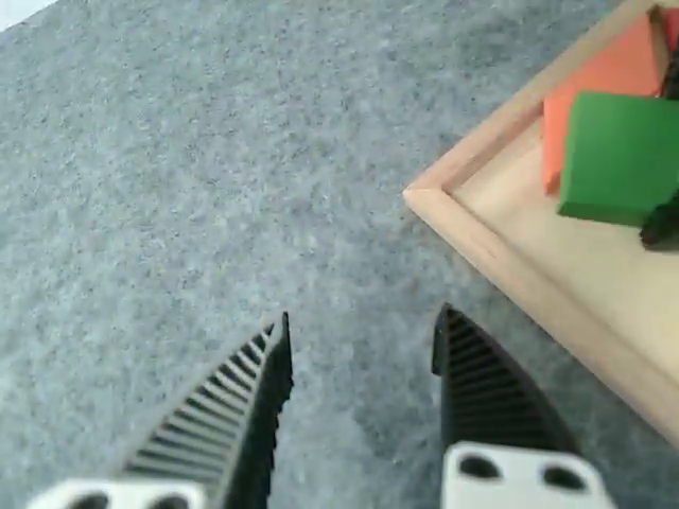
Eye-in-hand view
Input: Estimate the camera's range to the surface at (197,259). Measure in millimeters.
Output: 206 mm
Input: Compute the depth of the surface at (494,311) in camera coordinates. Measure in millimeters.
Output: 155 mm
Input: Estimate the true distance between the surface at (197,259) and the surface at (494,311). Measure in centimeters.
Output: 12.3 cm
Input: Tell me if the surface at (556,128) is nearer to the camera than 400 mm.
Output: yes
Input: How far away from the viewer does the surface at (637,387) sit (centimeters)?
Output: 13.0 cm
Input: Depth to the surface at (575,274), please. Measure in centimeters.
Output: 14.9 cm
